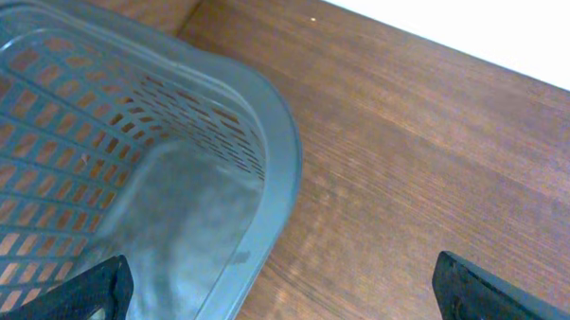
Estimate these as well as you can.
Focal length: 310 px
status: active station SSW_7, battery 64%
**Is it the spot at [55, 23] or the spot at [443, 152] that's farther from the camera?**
the spot at [443, 152]

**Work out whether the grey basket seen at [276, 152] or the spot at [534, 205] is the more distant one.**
the spot at [534, 205]

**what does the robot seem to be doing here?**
reaching toward or moving an empty basket

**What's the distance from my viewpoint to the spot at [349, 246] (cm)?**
approx. 41 cm

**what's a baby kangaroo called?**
a joey

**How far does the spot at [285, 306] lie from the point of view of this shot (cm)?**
approx. 41 cm

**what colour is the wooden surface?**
brown

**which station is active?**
SSW_7

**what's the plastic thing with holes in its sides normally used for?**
it's used for holding and carrying things like laundry.

